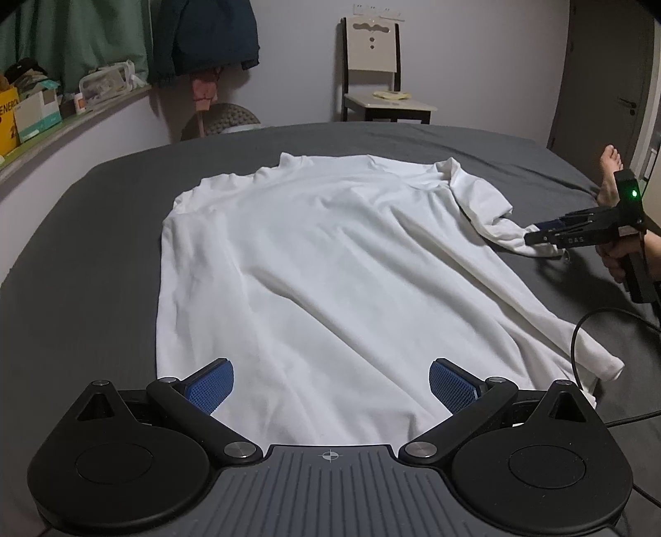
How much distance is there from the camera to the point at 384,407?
0.676 feet

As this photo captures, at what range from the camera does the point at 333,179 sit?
45.5 cm

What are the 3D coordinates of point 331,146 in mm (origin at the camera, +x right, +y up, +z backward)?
(5, 290, -598)

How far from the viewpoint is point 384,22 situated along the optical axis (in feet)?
4.332

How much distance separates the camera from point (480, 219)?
381 millimetres

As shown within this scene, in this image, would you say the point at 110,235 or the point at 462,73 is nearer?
the point at 110,235

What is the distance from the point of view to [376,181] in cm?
45.1

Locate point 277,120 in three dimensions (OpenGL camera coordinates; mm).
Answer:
(-311, 1016, -1694)

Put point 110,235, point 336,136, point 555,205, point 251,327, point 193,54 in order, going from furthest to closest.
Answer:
point 193,54, point 336,136, point 555,205, point 110,235, point 251,327

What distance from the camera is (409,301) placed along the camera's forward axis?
280 millimetres

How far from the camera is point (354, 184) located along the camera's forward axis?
444 millimetres

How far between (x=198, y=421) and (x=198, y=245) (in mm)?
289

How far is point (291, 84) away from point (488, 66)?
56.90 inches

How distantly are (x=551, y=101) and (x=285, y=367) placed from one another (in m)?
3.084

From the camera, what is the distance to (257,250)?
32.8 cm

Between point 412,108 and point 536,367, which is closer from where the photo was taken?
point 536,367

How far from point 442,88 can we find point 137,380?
89.06 inches

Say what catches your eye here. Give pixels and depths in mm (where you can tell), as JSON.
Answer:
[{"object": "chair", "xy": [372, 56], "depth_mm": 1456}, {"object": "dark grey bed", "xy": [83, 289], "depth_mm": 282}, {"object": "black cable", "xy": [574, 338]}, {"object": "white long-sleeved shirt", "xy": [331, 256], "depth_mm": 327}]
